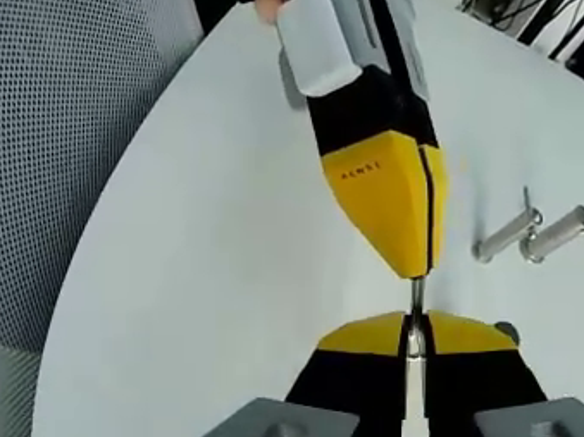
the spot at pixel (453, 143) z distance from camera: 0.292 meters
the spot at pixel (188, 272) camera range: 0.209 meters
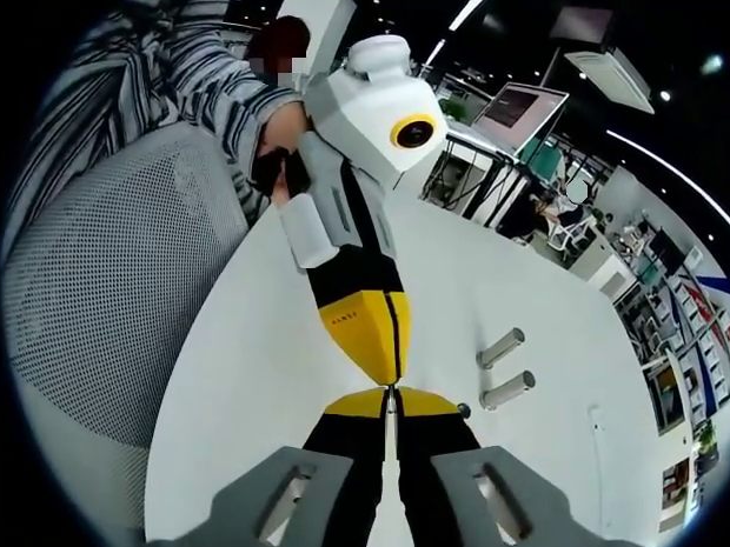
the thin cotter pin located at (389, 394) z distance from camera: 0.107 meters
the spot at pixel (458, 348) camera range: 0.268 meters
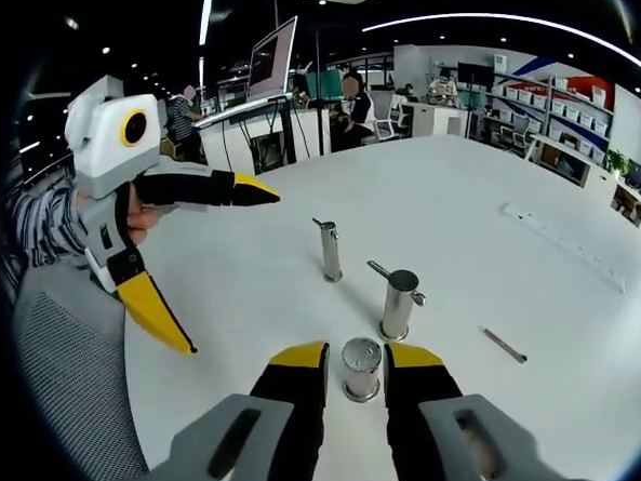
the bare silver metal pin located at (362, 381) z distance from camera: 0.109 meters
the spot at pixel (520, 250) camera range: 0.222 meters
